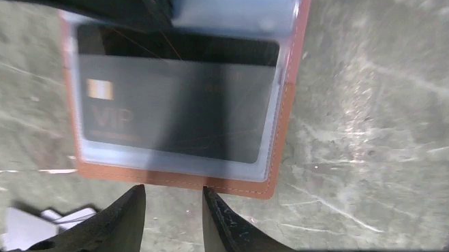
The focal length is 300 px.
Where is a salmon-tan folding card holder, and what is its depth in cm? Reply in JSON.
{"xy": [180, 92], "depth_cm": 13.0}
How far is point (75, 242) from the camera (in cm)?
7.6
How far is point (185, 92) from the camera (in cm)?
12.9
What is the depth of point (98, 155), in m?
0.15
